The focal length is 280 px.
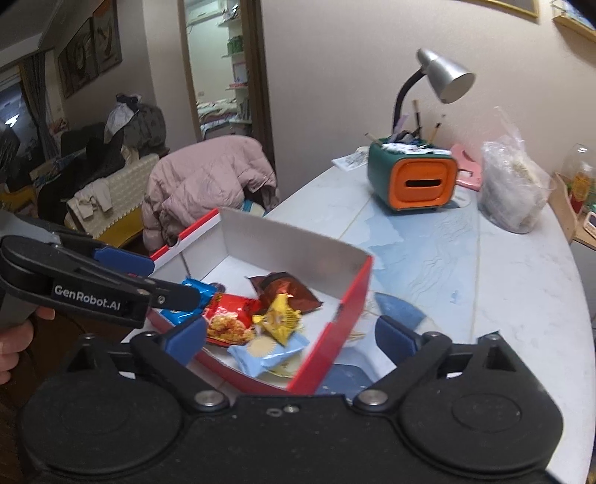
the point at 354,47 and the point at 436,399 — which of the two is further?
the point at 354,47

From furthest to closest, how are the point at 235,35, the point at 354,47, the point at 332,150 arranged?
the point at 235,35
the point at 332,150
the point at 354,47

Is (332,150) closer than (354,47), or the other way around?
(354,47)

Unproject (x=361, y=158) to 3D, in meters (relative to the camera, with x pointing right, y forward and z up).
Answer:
(0.226, 0.862, 0.316)

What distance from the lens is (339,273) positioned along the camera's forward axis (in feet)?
1.294

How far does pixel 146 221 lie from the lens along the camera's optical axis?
41.07 inches

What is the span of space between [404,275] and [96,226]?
1688mm

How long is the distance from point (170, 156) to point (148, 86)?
106.8 cm

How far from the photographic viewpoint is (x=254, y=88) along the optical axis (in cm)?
235.1

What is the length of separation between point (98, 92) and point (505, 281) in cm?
315.6

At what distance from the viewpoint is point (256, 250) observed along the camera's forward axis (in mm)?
470

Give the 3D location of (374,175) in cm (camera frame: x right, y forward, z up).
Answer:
(18.9, 60.4, 18.1)

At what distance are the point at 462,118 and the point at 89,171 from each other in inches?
81.65

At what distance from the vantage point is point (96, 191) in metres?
1.307

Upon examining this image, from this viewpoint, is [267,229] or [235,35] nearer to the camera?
[267,229]

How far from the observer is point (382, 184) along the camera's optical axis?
1.889 ft

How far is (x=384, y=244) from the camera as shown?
527mm

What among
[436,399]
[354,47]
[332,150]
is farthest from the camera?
[332,150]

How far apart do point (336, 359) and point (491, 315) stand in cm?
27.4

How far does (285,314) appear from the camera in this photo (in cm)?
31.0

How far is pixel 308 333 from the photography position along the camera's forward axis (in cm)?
38.0

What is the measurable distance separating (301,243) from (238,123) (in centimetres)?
302.3

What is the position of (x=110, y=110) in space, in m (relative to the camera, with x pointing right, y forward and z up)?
(-1.679, 1.884, 1.320)
